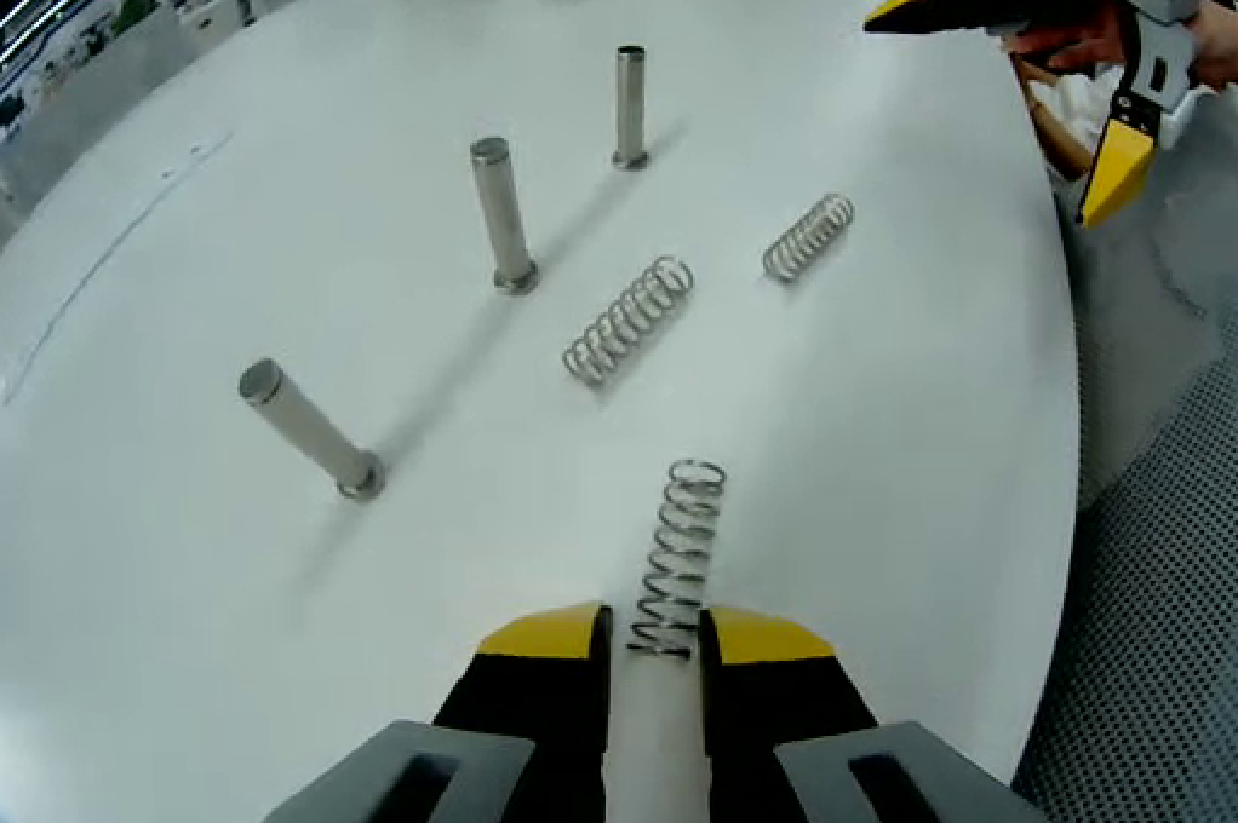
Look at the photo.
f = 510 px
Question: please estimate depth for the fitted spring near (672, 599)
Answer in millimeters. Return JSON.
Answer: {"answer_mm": 129}

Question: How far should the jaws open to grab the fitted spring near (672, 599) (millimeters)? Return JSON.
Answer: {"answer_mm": 17}

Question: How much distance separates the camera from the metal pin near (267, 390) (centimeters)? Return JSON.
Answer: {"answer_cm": 9.1}

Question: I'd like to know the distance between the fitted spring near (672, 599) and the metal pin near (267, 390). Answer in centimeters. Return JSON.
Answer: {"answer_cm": 11.2}

